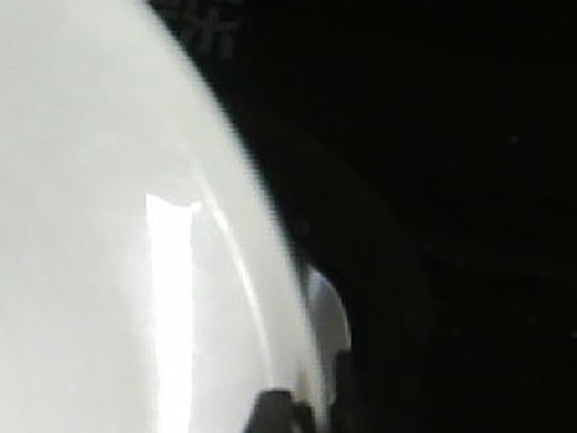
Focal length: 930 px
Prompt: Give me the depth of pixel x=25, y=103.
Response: 127 mm

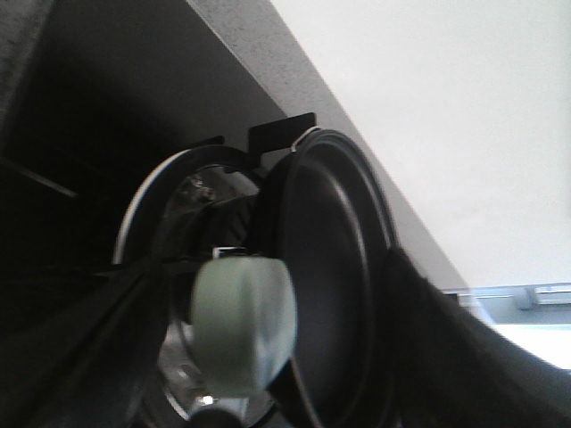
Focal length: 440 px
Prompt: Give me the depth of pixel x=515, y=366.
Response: 70 mm

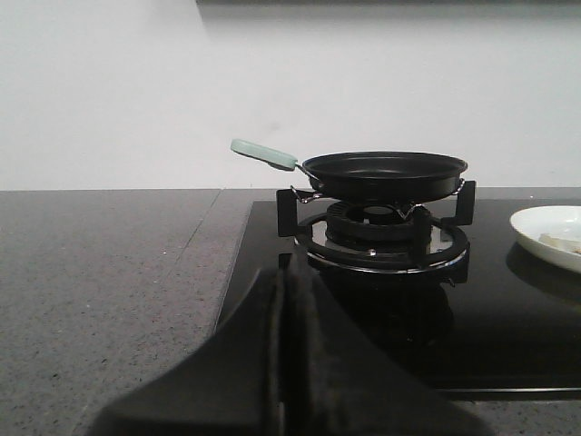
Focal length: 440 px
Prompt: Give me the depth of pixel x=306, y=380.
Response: 79 mm

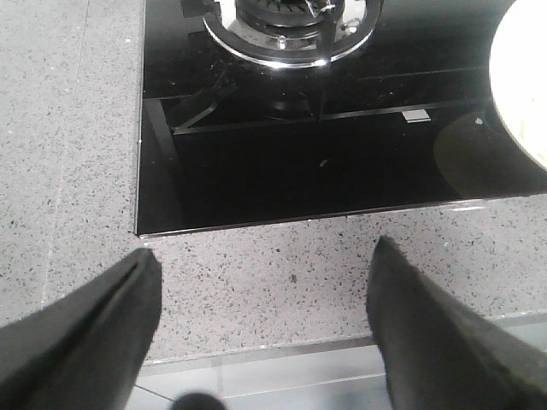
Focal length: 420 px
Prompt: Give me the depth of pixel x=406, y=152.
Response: 343 mm

